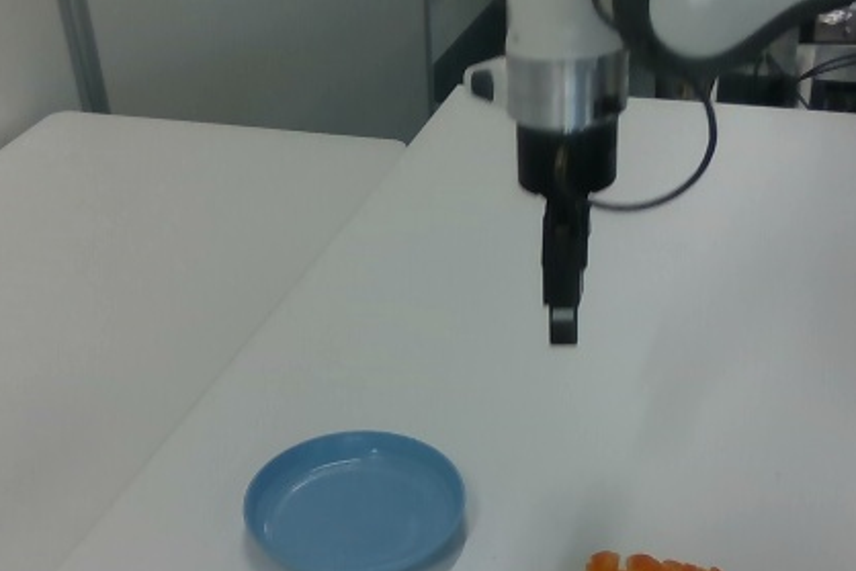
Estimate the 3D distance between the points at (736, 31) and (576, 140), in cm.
16.7
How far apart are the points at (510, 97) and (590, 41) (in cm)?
7.3
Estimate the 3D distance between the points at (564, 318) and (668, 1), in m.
0.269
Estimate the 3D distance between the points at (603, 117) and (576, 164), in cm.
3.9
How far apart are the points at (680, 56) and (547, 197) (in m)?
0.179
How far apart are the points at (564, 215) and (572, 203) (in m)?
0.011
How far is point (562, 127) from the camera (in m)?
0.898
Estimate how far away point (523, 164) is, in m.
0.928
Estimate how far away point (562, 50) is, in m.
0.858
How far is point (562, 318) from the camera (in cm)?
95.2
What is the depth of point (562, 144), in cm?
92.6
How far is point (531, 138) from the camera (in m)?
0.911
